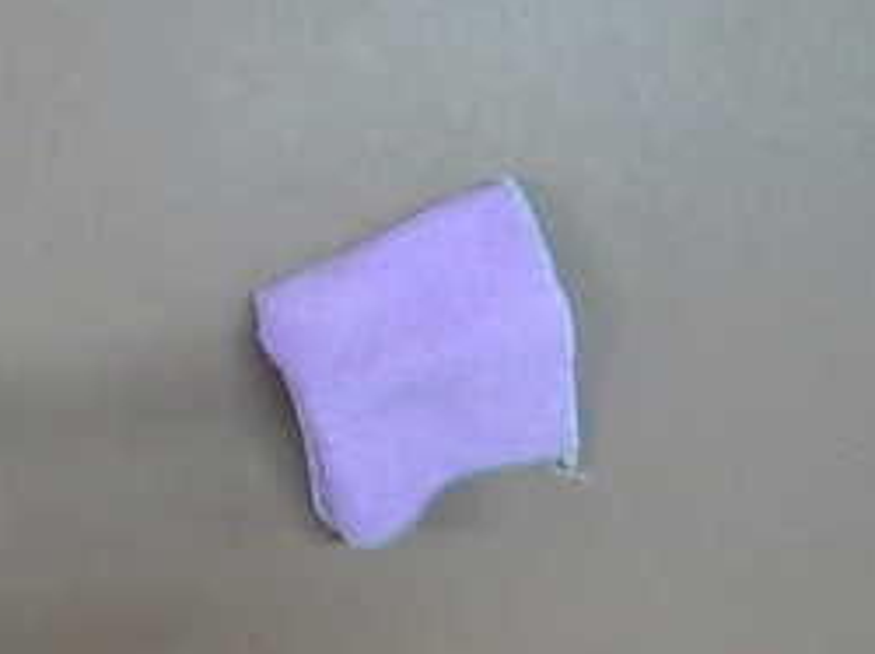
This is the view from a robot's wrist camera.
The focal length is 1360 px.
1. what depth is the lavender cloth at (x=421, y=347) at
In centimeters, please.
53.9 centimeters
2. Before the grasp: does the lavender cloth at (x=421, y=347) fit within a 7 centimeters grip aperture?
No
